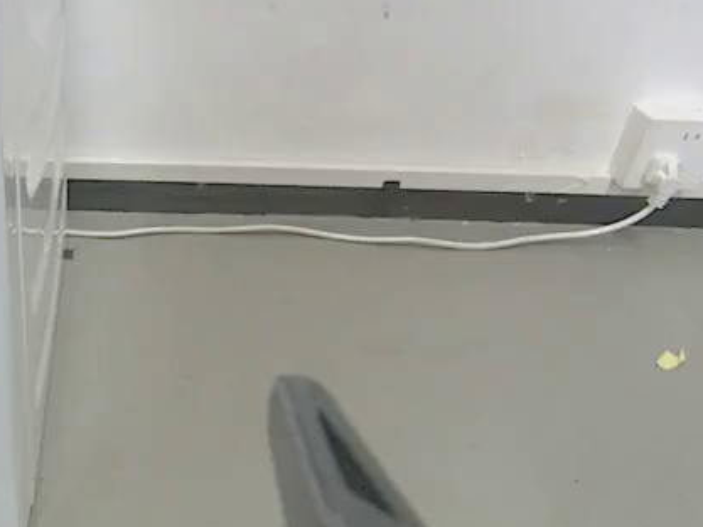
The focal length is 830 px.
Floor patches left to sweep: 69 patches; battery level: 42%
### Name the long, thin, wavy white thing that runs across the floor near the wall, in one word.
Cable

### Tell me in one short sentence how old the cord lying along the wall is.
I can't tell the cord's age from a photo.

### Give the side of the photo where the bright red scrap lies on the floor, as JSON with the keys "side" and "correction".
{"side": "right", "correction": "The scrap on the floor is pale yellow, not bright red."}

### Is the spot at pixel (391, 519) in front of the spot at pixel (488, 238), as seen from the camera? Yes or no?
yes

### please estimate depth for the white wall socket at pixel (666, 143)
approximately 111.0 centimetres

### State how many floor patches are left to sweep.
69 patches

